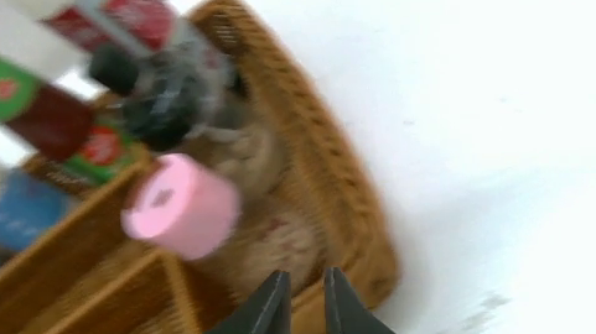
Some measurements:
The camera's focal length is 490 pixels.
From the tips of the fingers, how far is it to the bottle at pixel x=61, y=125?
0.264 metres
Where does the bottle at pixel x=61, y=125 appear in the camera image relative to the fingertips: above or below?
above
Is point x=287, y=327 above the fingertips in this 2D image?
no
